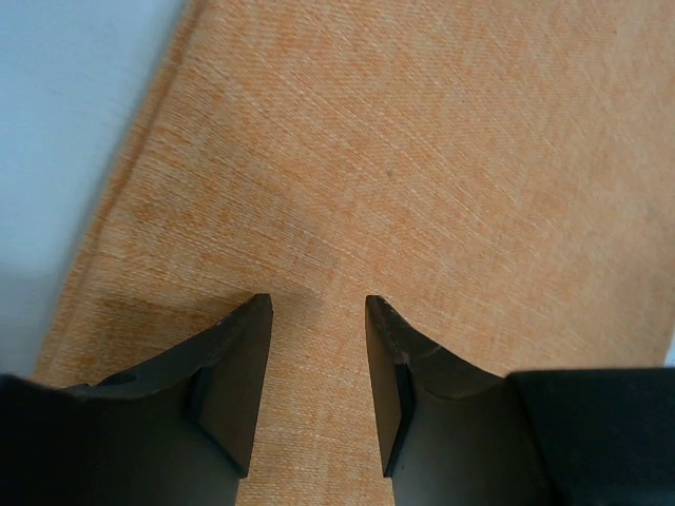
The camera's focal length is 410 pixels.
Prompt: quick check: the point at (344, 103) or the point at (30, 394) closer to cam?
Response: The point at (30, 394).

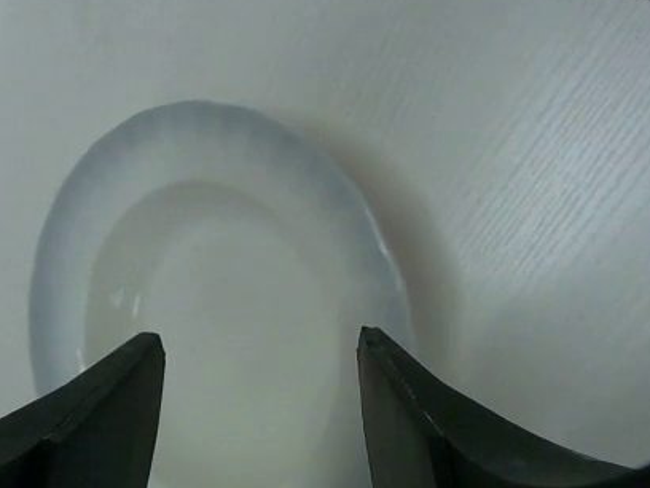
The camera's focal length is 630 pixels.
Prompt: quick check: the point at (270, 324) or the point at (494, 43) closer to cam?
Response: The point at (494, 43).

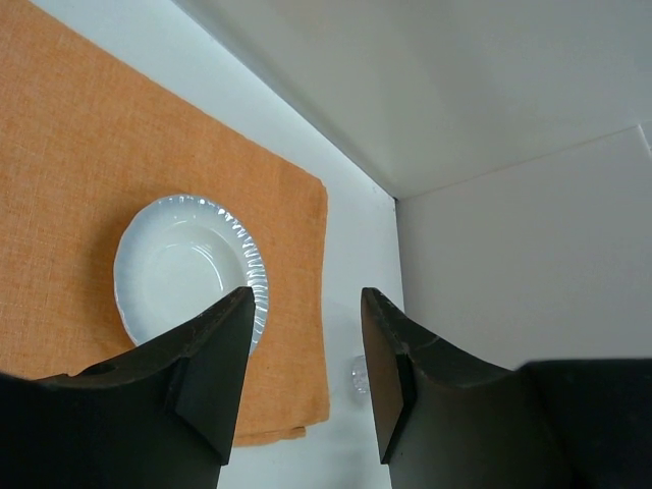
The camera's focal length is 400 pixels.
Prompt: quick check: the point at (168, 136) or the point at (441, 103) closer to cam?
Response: The point at (168, 136).

